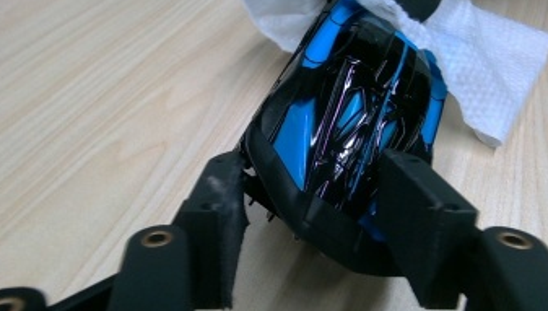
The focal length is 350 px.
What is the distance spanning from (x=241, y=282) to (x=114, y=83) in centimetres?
13.7

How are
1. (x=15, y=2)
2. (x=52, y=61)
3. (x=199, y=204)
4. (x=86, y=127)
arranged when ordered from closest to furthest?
(x=199, y=204)
(x=86, y=127)
(x=52, y=61)
(x=15, y=2)

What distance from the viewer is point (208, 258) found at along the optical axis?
0.234 feet

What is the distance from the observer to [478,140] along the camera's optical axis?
6.30 inches

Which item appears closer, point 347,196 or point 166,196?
point 347,196

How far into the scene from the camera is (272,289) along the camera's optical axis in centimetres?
12.6

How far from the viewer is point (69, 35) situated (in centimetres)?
23.3

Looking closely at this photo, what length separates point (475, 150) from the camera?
0.514ft

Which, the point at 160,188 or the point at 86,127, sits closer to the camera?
the point at 160,188

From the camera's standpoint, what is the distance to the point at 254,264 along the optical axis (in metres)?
0.132

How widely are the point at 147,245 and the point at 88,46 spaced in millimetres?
204

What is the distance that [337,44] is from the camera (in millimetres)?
105

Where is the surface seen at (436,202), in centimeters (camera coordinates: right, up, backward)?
(3.2, -0.9, -6.8)

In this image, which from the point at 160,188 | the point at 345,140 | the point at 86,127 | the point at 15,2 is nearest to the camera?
the point at 345,140

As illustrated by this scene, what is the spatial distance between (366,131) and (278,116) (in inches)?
0.97

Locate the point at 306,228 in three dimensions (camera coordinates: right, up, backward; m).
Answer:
(0.008, -0.017, -0.082)

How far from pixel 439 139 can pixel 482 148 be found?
0.018 meters

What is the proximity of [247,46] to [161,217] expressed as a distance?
118 millimetres

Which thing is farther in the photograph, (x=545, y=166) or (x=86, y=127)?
(x=86, y=127)

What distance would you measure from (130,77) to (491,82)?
19.0 cm

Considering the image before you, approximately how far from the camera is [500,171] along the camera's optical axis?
14.9 centimetres

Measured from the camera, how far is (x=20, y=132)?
7.15 inches

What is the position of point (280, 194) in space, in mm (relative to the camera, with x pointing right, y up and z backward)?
(2, -9, -85)
